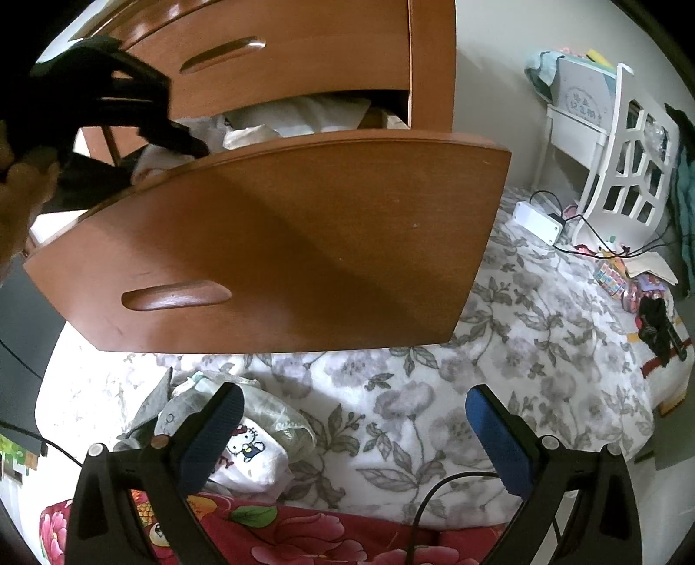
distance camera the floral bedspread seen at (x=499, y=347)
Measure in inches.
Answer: 12.3
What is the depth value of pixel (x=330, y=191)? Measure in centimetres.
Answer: 9.9
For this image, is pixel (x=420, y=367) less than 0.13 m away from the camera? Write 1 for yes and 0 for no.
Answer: 0
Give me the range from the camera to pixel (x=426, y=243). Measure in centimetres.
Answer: 12.0
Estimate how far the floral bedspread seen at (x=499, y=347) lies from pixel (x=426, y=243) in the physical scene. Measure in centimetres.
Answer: 26.5
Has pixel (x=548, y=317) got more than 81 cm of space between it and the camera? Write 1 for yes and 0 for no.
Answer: 0
